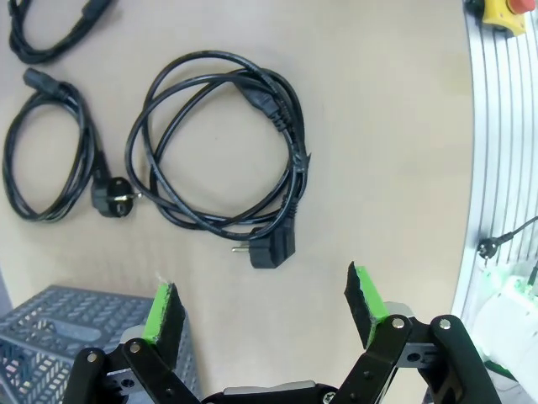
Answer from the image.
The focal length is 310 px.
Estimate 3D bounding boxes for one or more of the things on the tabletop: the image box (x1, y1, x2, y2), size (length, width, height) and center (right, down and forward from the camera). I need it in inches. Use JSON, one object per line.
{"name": "black power cable", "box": [3, 68, 135, 222], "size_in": [7.4, 6.5, 1.2], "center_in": [-9.3, -1.3, 10.2]}
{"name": "black power cable", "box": [125, 50, 309, 268], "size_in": [6.7, 6.2, 1.3], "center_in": [-1.6, -1.7, 9.9]}

